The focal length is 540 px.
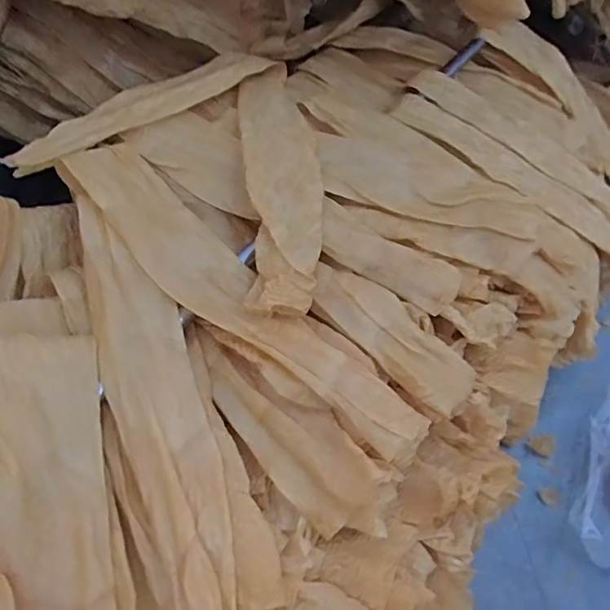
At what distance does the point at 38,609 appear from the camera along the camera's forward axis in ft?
1.222

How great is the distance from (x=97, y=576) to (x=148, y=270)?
0.230 m

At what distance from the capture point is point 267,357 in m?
0.430

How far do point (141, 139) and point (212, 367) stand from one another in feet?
0.779

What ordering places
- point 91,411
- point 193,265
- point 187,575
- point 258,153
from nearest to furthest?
point 187,575 < point 91,411 < point 193,265 < point 258,153

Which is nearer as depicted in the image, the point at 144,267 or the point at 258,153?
the point at 144,267

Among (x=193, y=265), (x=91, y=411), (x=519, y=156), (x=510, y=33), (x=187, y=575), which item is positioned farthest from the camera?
(x=510, y=33)

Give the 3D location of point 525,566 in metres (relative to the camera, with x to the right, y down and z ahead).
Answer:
(0.231, 0.273, 0.567)

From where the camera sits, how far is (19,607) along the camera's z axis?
1.202ft

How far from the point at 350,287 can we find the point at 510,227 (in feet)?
0.584

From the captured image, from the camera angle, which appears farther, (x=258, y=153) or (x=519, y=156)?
(x=519, y=156)

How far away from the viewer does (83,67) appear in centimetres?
70.3

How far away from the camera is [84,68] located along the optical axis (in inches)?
27.71

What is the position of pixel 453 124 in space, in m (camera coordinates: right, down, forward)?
(0.172, -0.210, 0.629)

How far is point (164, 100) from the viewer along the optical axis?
547 millimetres

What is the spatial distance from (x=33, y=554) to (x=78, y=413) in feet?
0.324

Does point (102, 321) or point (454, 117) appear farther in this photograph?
point (454, 117)

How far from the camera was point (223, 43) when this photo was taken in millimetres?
690

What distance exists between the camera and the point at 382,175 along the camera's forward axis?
0.567 metres

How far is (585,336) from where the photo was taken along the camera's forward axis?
601 mm

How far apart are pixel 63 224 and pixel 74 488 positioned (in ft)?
0.734

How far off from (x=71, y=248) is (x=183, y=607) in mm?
305

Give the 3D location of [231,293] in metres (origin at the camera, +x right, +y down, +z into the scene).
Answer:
(-0.063, -0.009, 0.461)
